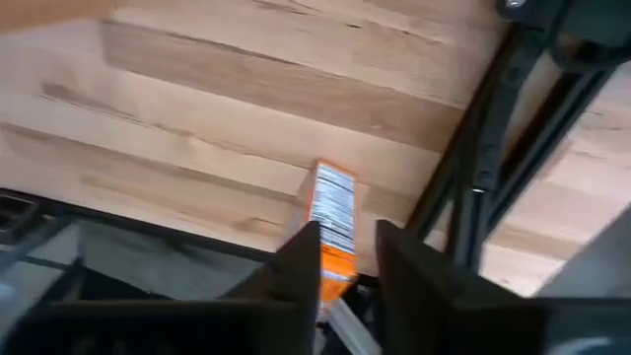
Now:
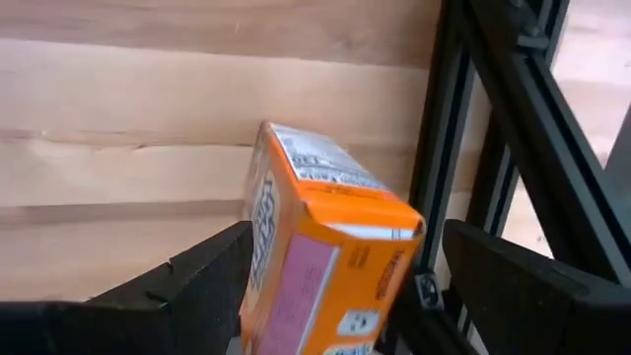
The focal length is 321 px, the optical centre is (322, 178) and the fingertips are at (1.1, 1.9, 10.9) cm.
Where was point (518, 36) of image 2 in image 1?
[474, 182]
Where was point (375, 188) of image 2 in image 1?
[343, 248]
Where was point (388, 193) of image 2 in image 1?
[348, 253]
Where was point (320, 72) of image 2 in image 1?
[363, 140]
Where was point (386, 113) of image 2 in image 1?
[402, 173]
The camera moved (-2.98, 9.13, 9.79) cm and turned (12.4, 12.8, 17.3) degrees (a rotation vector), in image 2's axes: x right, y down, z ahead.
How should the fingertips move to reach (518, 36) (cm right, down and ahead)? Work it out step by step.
In image 1: (474, 182)
Lens distortion: small
Without the rotation = (474, 182) rotated by (-12.4, -12.8, -17.3) degrees = (400, 216)
Parallax in y = 216 - 36 = 180 px
Pixels from centre = 216 - 178 = 38 px
Depth = (focal length * move down - pixels from centre * move ahead) / parallax = (321 * 9.13 - 38 * 9.79) / 180 = (2930.73 - 372.02) / 180 = 2558.71 / 180 = 14.2 cm
Right of the camera = (x - centre x) * depth / focal length = (518 - 322) * 14.2 / 321 = 8.7 cm
Down from the camera = (y - centre y) * depth / focal length = (36 - 178) * 14.2 / 321 = -6.3 cm
From the fingertips = (right, down, depth) - fingertips = (8.7, -6.3, 14.2) - (1.1, 1.9, 10.9) = (7.6, -8.2, 3.3) cm
Would the fingertips close on that exact spot? no
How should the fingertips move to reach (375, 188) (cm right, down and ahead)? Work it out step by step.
In image 1: (343, 248)
Lens distortion: small
Without the rotation = (343, 248) rotated by (-12.4, -12.8, -17.3) degrees = (303, 326)
Parallax in y = 326 - 188 = 138 px
Pixels from centre = 326 - 178 = 148 px
Depth = (focal length * move down - pixels from centre * move ahead) / parallax = (321 * 9.13 - 148 * 9.79) / 138 = (2930.73 - 1448.92) / 138 = 1481.81 / 138 = 10.7 cm
Right of the camera = (x - centre x) * depth / focal length = (375 - 322) * 10.7 / 321 = 1.8 cm
Down from the camera = (y - centre y) * depth / focal length = (188 - 178) * 10.7 / 321 = 0.3 cm
From the fingertips = (right, down, depth) - fingertips = (1.8, 0.3, 10.7) - (1.1, 1.9, 10.9) = (0.7, -1.6, -0.2) cm
Would the fingertips close on that exact spot? maybe
